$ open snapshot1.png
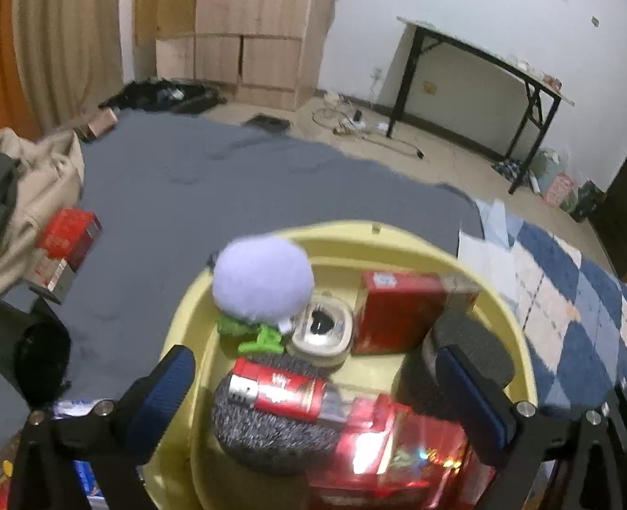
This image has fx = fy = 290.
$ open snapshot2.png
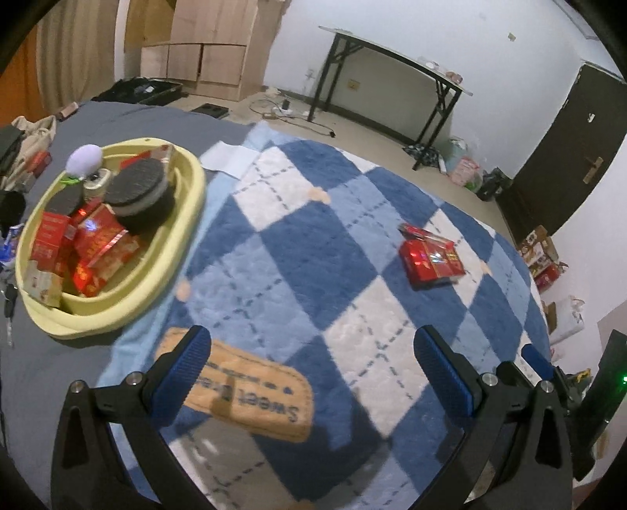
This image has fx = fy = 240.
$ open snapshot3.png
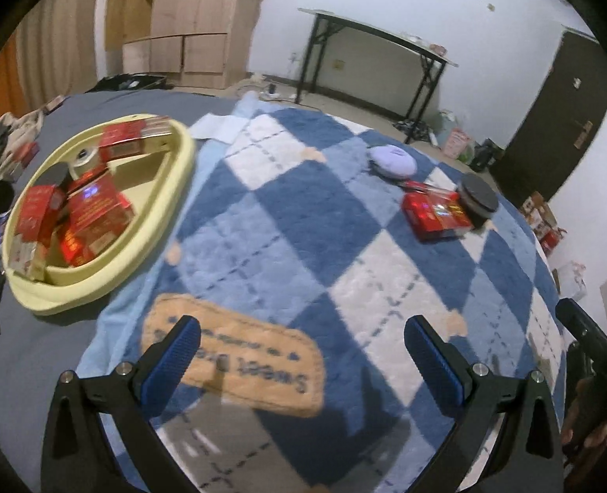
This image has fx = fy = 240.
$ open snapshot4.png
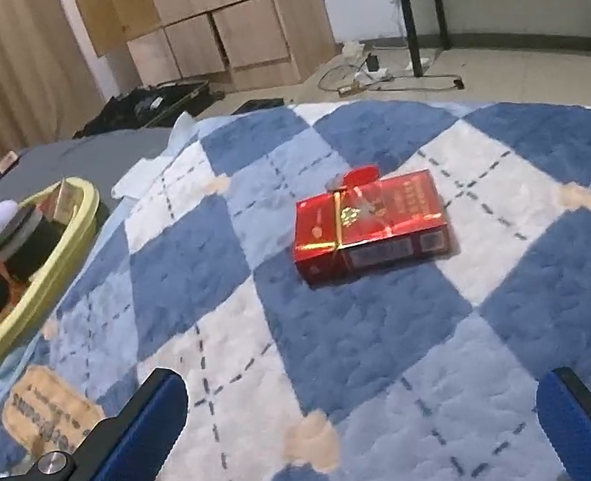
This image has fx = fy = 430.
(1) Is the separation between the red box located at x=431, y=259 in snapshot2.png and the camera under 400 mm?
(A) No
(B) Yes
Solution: (B)
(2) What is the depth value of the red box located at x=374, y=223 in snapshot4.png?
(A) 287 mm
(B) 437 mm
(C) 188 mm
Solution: (A)
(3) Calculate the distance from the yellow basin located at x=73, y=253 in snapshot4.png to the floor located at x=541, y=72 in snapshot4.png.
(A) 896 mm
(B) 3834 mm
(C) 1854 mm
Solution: (C)
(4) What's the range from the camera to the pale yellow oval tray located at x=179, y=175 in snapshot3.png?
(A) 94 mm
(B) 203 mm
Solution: (B)
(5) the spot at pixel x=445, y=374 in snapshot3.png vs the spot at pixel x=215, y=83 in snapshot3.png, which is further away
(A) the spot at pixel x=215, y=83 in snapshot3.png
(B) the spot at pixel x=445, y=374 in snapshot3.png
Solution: (A)
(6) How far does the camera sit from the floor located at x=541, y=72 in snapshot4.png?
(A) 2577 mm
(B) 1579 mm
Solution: (B)
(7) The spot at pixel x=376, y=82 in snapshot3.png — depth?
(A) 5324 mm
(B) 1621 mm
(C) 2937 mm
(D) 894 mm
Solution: (B)
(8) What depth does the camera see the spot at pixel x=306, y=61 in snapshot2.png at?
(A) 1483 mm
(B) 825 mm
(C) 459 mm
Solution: (A)
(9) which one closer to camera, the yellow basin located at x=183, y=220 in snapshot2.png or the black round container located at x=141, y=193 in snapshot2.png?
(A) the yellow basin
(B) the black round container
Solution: (B)
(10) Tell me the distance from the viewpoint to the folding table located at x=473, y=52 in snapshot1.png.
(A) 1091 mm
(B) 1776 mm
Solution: (A)
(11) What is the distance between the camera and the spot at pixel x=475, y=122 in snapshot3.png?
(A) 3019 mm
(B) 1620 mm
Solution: (B)
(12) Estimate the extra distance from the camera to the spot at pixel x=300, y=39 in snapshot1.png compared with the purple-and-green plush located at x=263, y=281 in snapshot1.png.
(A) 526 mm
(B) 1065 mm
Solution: (B)
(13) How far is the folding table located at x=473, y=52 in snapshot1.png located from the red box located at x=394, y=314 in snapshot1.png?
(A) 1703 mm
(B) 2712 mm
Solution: (A)
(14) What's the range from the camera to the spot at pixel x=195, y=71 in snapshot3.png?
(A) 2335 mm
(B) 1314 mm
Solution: (B)
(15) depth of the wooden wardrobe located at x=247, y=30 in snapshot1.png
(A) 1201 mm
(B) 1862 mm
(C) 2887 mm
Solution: (A)
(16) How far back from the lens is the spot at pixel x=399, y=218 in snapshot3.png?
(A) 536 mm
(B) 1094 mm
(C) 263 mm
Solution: (C)
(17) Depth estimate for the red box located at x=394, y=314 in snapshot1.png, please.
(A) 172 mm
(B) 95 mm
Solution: (A)
